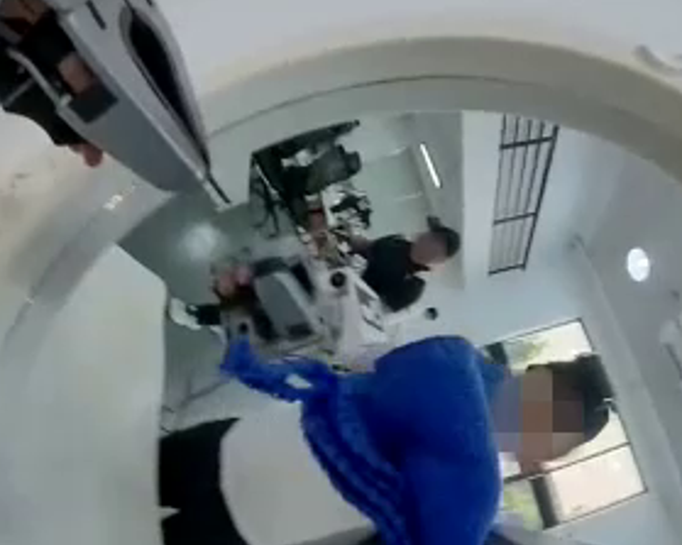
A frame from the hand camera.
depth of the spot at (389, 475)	0.082 meters
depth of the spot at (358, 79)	0.286 meters
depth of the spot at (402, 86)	0.285 meters
